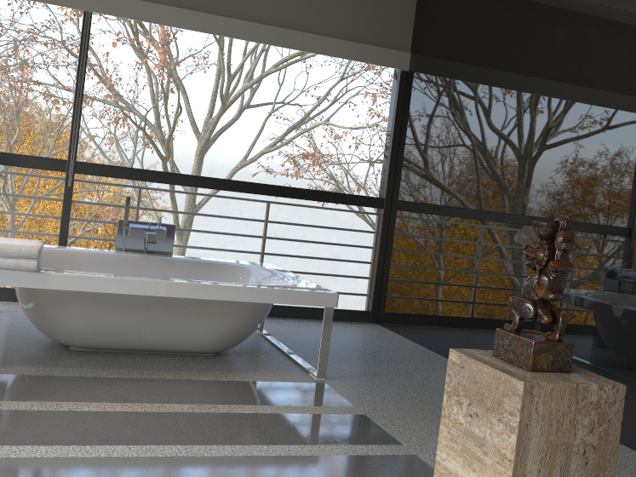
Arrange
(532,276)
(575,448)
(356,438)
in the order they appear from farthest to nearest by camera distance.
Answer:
(356,438) → (532,276) → (575,448)

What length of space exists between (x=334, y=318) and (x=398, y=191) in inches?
47.3

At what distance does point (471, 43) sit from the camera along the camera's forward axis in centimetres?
547

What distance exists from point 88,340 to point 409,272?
8.94 feet

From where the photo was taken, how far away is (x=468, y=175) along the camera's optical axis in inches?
210

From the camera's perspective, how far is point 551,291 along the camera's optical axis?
6.07 feet

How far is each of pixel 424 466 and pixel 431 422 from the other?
2.17 feet

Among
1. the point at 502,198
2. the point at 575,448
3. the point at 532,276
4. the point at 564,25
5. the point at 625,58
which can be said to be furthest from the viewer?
the point at 502,198

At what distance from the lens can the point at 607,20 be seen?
163 inches

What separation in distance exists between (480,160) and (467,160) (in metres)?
0.17

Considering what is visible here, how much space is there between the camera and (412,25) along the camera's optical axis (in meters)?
6.37

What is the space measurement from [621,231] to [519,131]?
115 cm

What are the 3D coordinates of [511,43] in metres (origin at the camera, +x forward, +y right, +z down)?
(4.99, 1.28, -1.29)

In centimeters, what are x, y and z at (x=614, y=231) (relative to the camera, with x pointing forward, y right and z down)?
(396, 155, -4)

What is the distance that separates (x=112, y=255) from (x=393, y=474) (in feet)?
8.96

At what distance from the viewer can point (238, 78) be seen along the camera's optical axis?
59.9 feet

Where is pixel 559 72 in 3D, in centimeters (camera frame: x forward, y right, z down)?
(449, 144, -99)

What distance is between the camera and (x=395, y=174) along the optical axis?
6.45m

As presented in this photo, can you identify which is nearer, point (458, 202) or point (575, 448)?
point (575, 448)

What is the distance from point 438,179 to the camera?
5.74 meters

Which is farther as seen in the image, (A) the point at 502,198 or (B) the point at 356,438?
(A) the point at 502,198

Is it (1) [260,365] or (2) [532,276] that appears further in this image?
(1) [260,365]

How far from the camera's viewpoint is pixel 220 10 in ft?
19.1
